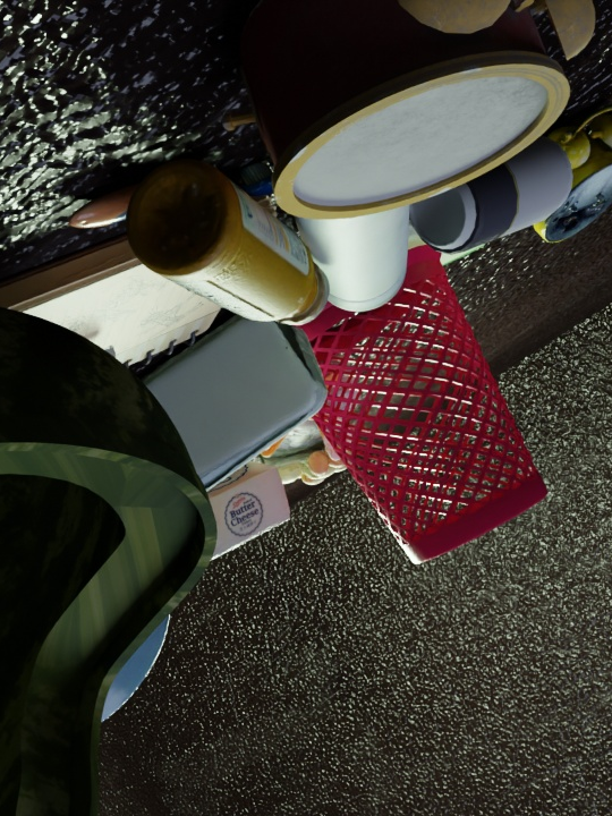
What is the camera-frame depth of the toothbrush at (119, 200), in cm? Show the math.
Edge pixels: (72, 213), (272, 191)
Physical span across the line of sight ~ 9.9 cm
Span in pixels = sqrt((272 - 72)**2 + (213 - 191)**2) = 201 px
Focal length ~ 1040 px
Distance from the camera = focal length * physical span / span in pixels = 1040 * 9.9 / 201 = 51.2 cm
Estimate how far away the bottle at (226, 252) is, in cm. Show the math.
Edge pixels: (141, 183), (311, 320)
Physical span across the line of sight ~ 11.3 cm
Span in pixels = sqrt((311 - 141)**2 + (320 - 183)**2) = 218 px
Distance from the camera = focal length * physical span / span in pixels = 1040 * 11.3 / 218 = 53.9 cm
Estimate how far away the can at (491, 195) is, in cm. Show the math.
Edge pixels: (422, 241), (570, 164)
Physical span across the line of sight ~ 11.7 cm
Span in pixels = sqrt((570 - 422)**2 + (241 - 164)**2) = 167 px
Distance from the camera = focal length * physical span / span in pixels = 1040 * 11.7 / 167 = 72.9 cm
